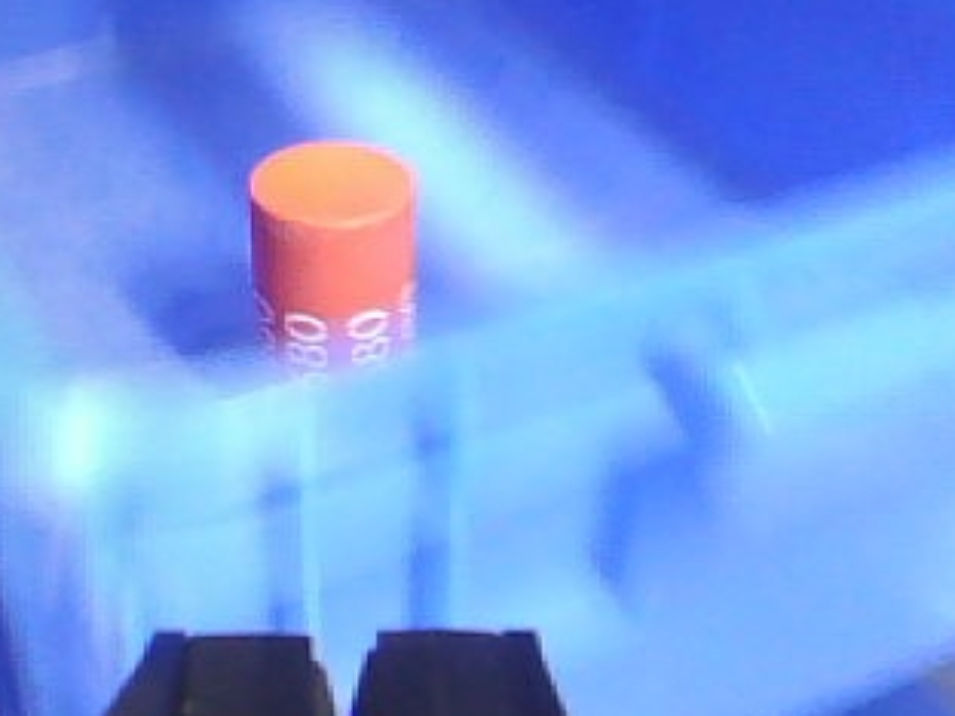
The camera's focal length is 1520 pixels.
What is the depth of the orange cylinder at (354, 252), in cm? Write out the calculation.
Real span: about 4.4 cm
Endpoints: (252, 252), (417, 252)
Apparent span = 417 - 252 = 165 px
Depth = focal length * real span / apparent span = 1520 * 4.4 / 165 = 40.5 cm
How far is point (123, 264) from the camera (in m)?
0.519
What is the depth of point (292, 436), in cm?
21.7
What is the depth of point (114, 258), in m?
0.521
